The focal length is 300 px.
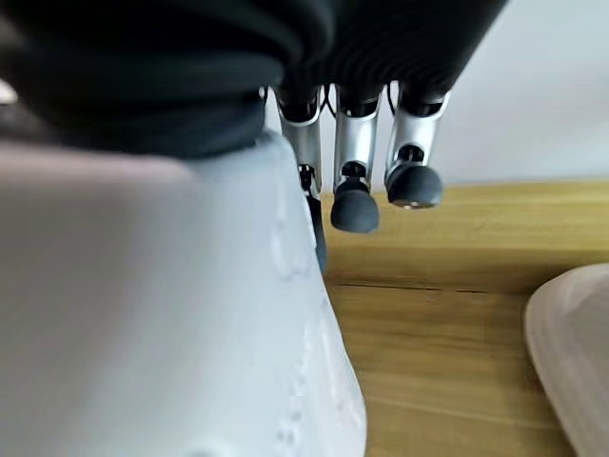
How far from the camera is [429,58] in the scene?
6.7 cm

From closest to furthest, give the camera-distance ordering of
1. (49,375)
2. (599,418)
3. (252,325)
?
1. (49,375)
2. (252,325)
3. (599,418)

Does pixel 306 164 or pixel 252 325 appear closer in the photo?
pixel 252 325

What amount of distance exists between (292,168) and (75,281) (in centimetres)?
4.7

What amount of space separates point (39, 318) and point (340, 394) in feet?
0.293

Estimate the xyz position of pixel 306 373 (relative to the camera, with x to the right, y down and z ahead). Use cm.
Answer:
(0.4, 3.4, 7.9)

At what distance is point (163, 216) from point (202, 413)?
3.4cm

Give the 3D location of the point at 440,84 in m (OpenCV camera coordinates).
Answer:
(0.041, -0.043, 0.081)

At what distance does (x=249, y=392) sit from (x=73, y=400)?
0.101 ft

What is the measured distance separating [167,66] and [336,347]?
84 mm

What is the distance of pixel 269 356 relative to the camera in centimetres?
6.6

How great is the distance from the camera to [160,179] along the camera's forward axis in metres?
0.049

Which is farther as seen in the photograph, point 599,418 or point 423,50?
point 599,418

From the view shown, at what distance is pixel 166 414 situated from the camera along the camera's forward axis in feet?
0.151

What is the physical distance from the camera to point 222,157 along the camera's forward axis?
56 mm

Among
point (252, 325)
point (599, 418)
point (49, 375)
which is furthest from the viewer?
point (599, 418)

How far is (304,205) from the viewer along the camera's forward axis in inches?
2.94

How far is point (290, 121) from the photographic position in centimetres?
11.7

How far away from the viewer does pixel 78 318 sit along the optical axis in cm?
4.3

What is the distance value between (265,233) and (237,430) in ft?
0.127

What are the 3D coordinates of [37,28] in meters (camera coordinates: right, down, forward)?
(-0.033, -0.029, 0.038)

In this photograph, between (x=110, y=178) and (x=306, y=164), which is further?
(x=306, y=164)

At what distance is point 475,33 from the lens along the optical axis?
0.062 m
